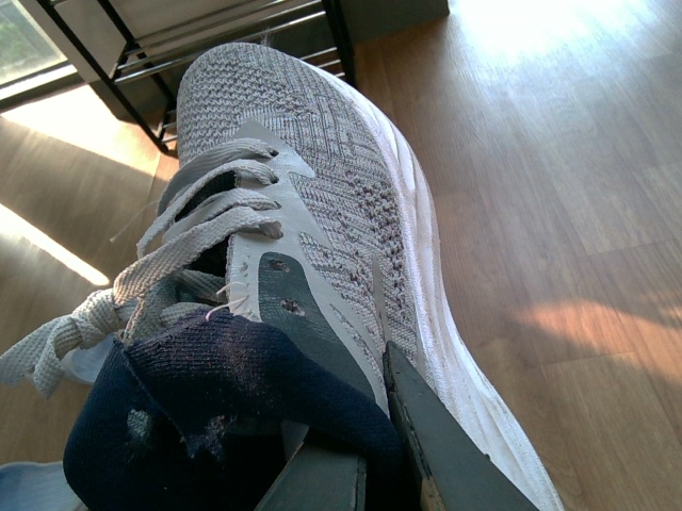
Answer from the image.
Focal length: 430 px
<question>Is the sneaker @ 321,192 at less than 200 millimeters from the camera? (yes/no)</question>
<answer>yes</answer>
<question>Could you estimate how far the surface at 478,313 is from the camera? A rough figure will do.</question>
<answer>601 millimeters</answer>
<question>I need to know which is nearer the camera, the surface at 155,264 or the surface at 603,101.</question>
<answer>the surface at 155,264</answer>
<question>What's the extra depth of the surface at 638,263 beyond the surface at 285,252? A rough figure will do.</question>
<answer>479 millimeters</answer>
